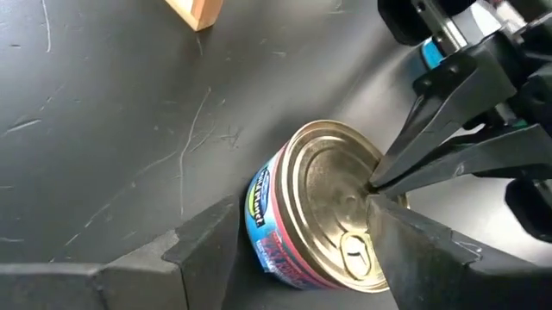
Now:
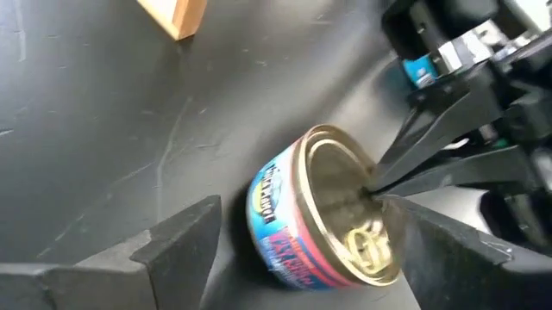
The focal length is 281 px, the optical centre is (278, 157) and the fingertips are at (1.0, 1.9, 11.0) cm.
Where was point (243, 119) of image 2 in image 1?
[261, 109]
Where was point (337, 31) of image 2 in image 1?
[355, 20]
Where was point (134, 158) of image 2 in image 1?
[156, 147]
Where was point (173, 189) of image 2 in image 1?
[194, 180]
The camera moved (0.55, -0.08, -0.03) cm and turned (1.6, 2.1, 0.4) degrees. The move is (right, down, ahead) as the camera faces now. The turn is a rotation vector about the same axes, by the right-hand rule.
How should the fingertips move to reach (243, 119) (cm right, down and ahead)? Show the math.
Match in image 1: (261, 109)
Lens distortion: small
Corrected for the turn = (261, 109) rotated by (-1.6, -2.1, -0.4) degrees = (250, 117)
Shift in x = 250 - 243 = 7 px, too small to triangulate
Depth: about 19.4 cm
Right of the camera = (x - centre x) * depth / focal length = (243 - 278) * 19.4 / 281 = -2.4 cm
Down from the camera = (y - centre y) * depth / focal length = (119 - 157) * 19.4 / 281 = -2.6 cm
From the fingertips = (right, down, depth) - fingertips = (-2.4, -2.6, 19.4) - (1.0, 1.9, 11.0) = (-3.4, -4.5, 8.4) cm
Would closing now pinch that exact spot? no
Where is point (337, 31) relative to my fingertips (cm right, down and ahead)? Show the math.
Match in image 1: (355, 20)
Lens distortion: small
Corrected for the turn = (355, 20) rotated by (-1.6, -2.1, -0.4) degrees = (342, 30)
Shift in x = 342 - 337 = 5 px, too small to triangulate
Depth: about 31.3 cm
Right of the camera: about 6.7 cm
Down from the camera: about -14.2 cm
From the fingertips = (right, down, depth) - fingertips = (6.7, -14.2, 31.3) - (1.0, 1.9, 11.0) = (5.7, -16.1, 20.3) cm
Would closing now pinch that exact spot? no
